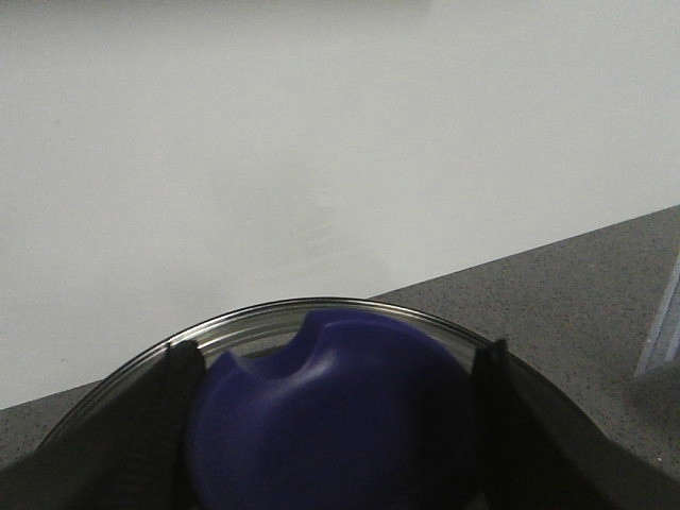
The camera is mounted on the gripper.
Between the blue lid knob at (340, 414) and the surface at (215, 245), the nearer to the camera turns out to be the blue lid knob at (340, 414).
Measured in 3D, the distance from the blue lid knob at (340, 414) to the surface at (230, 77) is twenty-seven centimetres.
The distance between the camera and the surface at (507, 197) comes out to forty-eight centimetres.
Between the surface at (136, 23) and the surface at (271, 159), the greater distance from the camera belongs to the surface at (271, 159).
